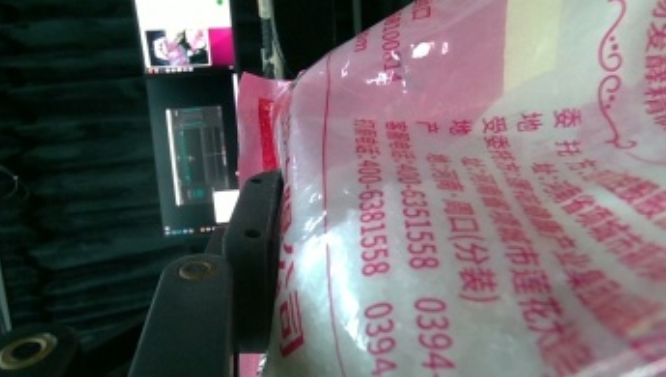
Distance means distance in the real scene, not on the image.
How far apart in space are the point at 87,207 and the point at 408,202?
2.767 metres

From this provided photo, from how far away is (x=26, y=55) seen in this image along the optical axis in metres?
2.237

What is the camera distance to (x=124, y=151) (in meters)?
2.401

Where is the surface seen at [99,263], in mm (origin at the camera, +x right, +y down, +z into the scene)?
(-1441, 464, 2480)

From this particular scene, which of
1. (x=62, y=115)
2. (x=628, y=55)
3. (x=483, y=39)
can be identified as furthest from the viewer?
(x=62, y=115)

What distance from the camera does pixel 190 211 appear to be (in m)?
2.042

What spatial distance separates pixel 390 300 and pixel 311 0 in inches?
65.23

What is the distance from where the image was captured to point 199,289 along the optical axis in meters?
0.071

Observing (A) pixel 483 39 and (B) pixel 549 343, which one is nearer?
(B) pixel 549 343

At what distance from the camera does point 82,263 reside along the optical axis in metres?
2.464

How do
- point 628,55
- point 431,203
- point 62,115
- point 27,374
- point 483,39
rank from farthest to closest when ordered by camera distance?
point 62,115
point 483,39
point 628,55
point 431,203
point 27,374

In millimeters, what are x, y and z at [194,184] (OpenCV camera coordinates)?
(-681, -18, 2014)

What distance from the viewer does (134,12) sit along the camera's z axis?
182.8 cm

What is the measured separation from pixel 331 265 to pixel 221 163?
2.012 m

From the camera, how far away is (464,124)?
0.456 ft

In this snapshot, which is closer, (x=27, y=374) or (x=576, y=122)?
(x=27, y=374)

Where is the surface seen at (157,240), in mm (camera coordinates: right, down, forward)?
(-1081, 321, 2505)

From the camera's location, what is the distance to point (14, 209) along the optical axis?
7.707ft

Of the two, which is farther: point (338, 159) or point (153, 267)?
point (153, 267)

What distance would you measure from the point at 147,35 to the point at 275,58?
64.5 cm

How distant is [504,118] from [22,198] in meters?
2.902

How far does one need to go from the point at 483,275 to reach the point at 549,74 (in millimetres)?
88

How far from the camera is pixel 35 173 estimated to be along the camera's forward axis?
2338 millimetres
